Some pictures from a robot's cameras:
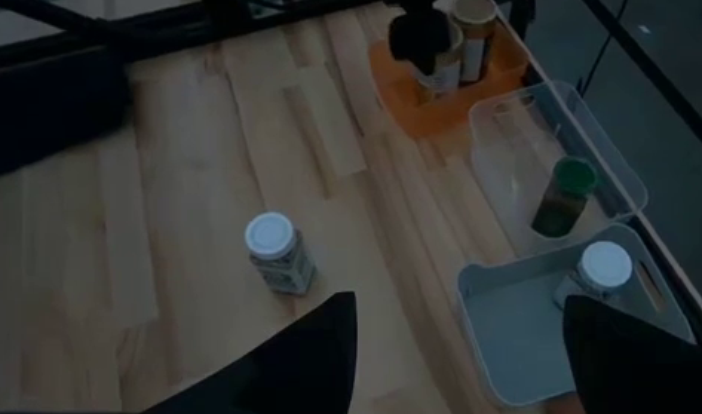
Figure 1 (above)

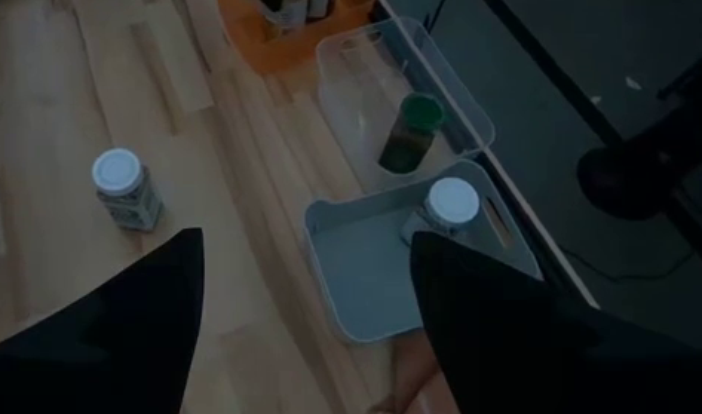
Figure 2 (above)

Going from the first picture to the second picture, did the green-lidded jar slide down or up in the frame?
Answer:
Up
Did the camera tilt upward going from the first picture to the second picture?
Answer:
No
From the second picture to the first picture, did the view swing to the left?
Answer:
Yes
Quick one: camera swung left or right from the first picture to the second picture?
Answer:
Right
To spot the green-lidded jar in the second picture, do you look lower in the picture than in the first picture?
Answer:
No
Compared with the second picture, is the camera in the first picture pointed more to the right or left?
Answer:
Left
